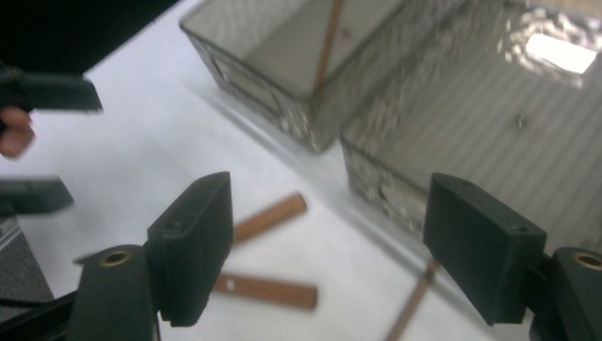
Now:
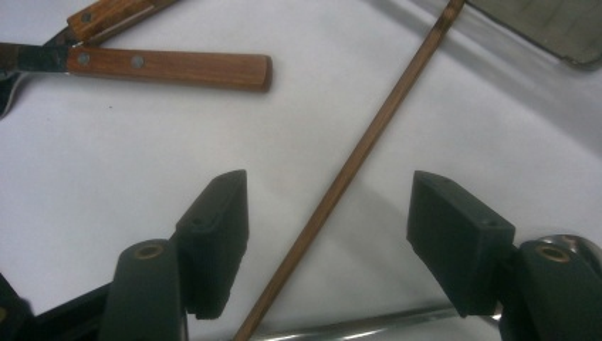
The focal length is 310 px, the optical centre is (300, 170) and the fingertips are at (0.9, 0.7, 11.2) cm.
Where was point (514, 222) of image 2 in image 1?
out of view
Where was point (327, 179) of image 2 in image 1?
out of view
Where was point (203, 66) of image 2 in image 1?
[273, 291]
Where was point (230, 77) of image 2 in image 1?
[290, 301]
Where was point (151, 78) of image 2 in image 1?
[237, 294]
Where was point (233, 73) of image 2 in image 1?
[292, 298]
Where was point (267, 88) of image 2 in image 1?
[314, 307]
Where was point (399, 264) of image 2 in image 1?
out of view
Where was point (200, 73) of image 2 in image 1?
[271, 296]
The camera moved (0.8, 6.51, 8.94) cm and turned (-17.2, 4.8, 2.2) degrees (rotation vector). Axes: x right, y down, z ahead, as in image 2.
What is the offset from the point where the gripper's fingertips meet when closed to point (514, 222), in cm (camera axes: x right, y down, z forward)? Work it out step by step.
Same point in image 1: out of view, so can't triangulate
Estimated depth ≈ 12.4 cm
Right of the camera = (x - centre x) × depth / focal length = (514 - 300) × 12.4 / 310 = 8.6 cm
Down from the camera = (y - centre y) × depth / focal length = (222 - 170) × 12.4 / 310 = 2.1 cm
From the fingertips = (right, down, depth) - fingertips = (8.6, 2.1, 12.4) - (0.9, 0.7, 11.2) = (7.7, 1.4, 1.2) cm
Would closing now pinch that exact spot? no
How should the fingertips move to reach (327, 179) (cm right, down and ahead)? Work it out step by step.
Same point in image 1: out of view, so can't triangulate
Estimated depth ≈ 13.6 cm
Right of the camera = (x - centre x) × depth / focal length = (327 - 300) × 13.6 / 310 = 1.2 cm
Down from the camera = (y - centre y) × depth / focal length = (179 - 170) × 13.6 / 310 = 0.4 cm
From the fingertips = (right, down, depth) - fingertips = (1.2, 0.4, 13.6) - (0.9, 0.7, 11.2) = (0.3, -0.3, 2.4) cm
Would closing now pinch that exact spot? no
